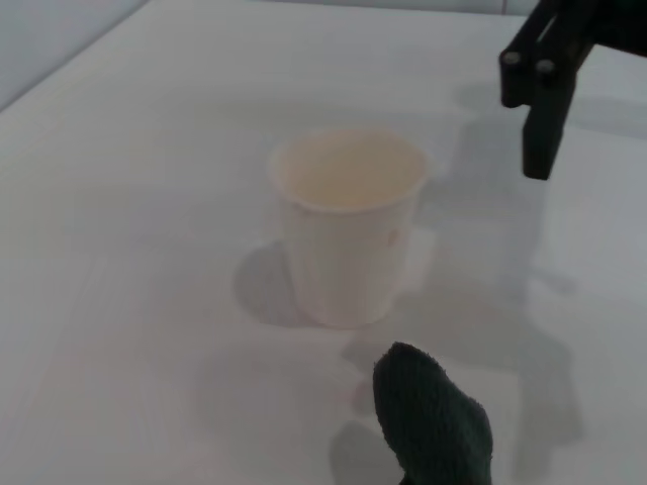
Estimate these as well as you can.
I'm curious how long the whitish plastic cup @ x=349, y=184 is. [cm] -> 9.6cm
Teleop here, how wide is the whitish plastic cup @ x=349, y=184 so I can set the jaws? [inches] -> 2.2in
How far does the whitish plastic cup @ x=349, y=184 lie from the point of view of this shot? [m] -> 0.297m
